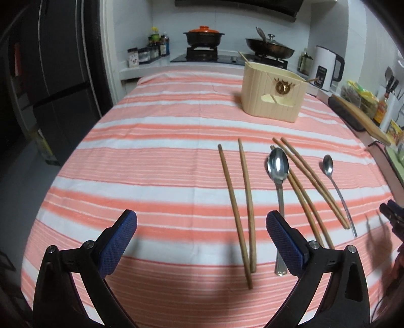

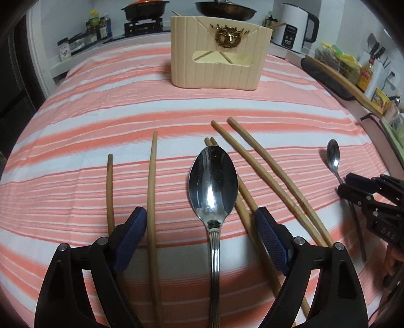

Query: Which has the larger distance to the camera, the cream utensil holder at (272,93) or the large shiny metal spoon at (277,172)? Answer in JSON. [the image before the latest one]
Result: {"result": "cream utensil holder"}
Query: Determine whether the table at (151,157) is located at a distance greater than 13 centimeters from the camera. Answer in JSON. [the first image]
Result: {"result": true}
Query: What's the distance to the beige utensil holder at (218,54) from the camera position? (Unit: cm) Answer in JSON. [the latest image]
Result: {"result_cm": 19.5}
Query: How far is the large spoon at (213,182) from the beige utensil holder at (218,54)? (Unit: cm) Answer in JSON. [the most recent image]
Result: {"result_cm": 20.3}
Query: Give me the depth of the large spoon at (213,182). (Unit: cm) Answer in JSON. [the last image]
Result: {"result_cm": 11.8}
